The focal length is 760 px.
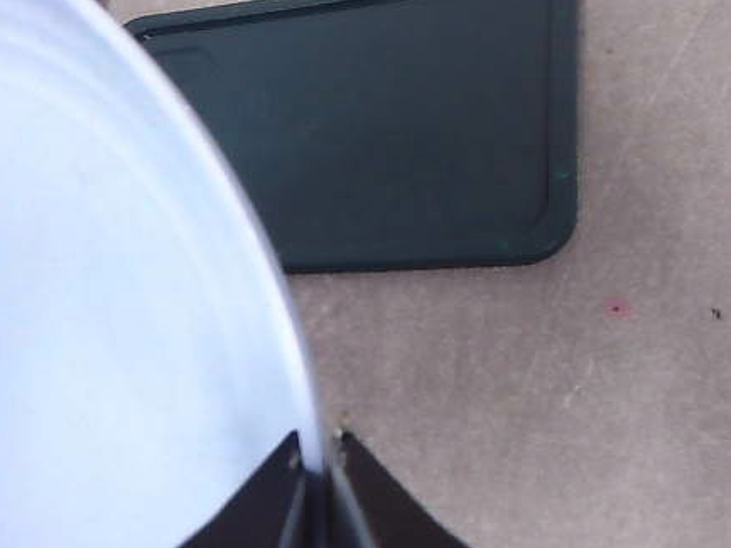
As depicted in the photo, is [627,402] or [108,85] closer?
[108,85]

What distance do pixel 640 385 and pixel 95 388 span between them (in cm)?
23.3

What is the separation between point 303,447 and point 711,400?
241 mm

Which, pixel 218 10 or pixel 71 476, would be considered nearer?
pixel 71 476

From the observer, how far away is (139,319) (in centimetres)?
15.2

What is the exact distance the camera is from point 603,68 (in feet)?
1.224

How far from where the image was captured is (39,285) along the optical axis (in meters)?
0.159

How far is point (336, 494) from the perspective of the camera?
0.108 m

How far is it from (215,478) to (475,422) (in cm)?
19.5

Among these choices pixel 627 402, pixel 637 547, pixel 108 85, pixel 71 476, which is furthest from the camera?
pixel 627 402

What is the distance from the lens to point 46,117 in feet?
0.482

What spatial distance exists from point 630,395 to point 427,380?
84mm

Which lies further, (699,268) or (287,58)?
(287,58)

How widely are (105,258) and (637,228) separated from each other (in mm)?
256

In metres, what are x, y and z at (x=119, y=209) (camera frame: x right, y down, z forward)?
(-0.048, -0.013, 0.147)

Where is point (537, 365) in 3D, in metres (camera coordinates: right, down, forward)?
(0.074, 0.039, 0.332)

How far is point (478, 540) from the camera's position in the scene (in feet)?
1.023

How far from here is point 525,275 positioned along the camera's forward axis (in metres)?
0.347

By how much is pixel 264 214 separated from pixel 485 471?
169 mm

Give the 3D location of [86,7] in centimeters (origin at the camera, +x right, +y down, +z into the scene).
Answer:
(-4.7, -4.5, 12.9)

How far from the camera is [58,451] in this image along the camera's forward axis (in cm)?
16.7

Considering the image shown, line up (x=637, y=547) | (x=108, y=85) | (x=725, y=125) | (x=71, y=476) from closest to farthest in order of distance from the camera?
(x=108, y=85) < (x=71, y=476) < (x=637, y=547) < (x=725, y=125)

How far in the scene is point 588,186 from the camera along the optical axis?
354mm
